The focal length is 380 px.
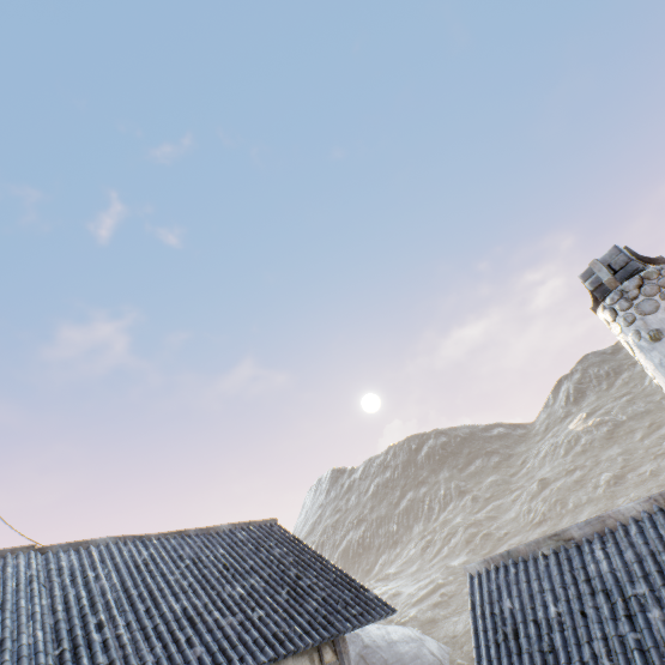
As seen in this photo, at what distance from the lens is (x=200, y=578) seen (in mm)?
7450

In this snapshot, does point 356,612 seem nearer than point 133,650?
No

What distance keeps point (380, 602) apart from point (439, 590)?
46.5 m

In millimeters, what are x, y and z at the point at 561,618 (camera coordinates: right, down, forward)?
(3304, 4177, 5519)

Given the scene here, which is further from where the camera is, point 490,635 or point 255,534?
point 255,534

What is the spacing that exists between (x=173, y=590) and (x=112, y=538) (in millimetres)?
2405

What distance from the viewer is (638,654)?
4.56 m

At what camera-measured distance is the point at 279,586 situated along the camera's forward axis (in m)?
7.75

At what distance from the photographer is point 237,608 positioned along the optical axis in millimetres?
6806

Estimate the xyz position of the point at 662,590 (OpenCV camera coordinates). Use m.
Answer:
(4.10, 3.24, 4.83)

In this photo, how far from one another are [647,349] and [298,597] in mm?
7413

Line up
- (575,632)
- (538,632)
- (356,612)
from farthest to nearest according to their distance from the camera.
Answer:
(356,612) → (538,632) → (575,632)

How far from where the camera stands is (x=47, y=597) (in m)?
6.16

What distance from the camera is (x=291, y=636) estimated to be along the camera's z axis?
6.23 meters

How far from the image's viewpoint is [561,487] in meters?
57.0

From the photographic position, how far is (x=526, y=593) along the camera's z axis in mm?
6107

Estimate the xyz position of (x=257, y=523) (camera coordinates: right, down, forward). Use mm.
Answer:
(-2192, 5500, 10666)

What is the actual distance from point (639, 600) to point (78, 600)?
8481 millimetres

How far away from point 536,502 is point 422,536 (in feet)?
86.3

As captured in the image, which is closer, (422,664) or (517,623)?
(517,623)

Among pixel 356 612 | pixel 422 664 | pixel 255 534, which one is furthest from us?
pixel 422 664

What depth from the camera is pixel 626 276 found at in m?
3.94

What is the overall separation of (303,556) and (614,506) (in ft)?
166
